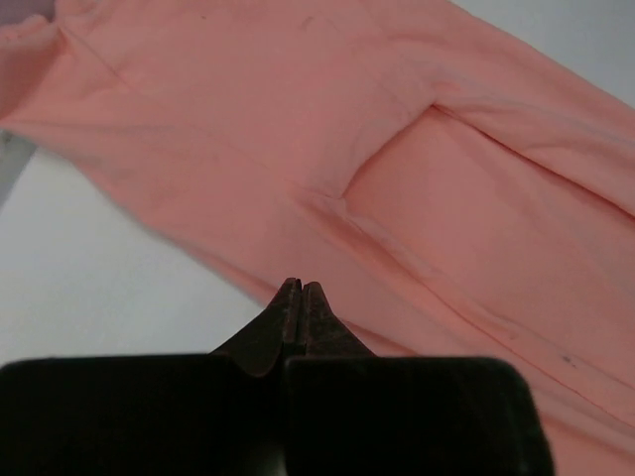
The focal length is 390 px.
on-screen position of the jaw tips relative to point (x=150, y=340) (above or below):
above
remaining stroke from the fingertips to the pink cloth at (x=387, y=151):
126mm
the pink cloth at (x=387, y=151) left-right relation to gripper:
right
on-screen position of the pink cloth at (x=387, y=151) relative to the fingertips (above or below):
above
